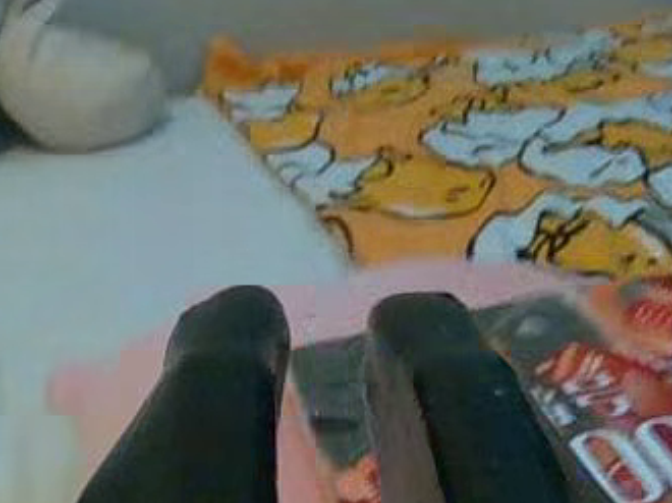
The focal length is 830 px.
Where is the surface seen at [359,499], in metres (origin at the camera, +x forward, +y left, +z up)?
(0.217, -0.006, -0.065)

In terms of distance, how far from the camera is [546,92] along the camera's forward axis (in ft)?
3.15

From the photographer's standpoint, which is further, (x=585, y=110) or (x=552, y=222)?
(x=585, y=110)

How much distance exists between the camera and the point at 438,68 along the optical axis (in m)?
1.10

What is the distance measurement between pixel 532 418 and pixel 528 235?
22.63 inches

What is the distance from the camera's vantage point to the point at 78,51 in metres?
0.96

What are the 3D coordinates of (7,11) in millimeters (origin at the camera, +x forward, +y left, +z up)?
(953, 391, 286)

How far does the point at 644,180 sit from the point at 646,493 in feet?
1.77

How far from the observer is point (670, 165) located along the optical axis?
0.73 m

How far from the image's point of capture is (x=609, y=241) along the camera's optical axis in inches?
23.91

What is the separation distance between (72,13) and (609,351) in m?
0.92

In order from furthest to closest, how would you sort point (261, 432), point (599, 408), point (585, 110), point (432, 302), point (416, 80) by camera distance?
point (416, 80) > point (585, 110) > point (599, 408) > point (432, 302) > point (261, 432)

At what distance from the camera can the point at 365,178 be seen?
0.79m

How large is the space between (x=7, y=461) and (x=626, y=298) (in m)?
0.36

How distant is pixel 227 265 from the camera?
2.209ft

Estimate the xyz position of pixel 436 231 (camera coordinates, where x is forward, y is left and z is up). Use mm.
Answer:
(662, -78, 15)

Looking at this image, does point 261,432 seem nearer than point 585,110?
Yes

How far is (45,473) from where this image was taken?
1.474ft

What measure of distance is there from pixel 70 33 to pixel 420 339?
3.238ft

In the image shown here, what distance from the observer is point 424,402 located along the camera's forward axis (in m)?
0.07

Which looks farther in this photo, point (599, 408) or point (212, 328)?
point (599, 408)

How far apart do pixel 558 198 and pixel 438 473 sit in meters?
0.65

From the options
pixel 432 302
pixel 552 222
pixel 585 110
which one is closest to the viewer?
pixel 432 302
